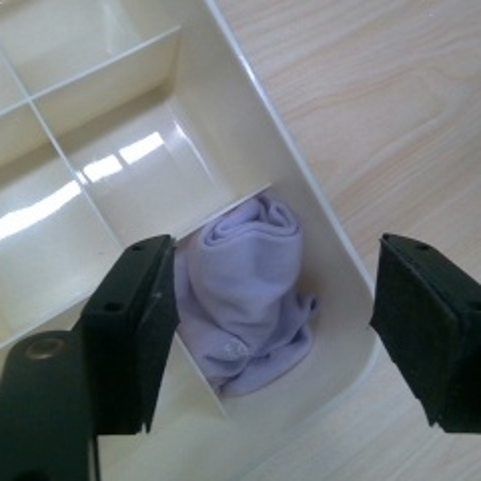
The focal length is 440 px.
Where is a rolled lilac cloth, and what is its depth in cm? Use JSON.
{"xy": [251, 291], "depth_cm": 15.8}
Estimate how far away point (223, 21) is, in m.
0.126
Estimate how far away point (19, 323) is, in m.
0.180
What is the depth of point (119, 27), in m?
0.193
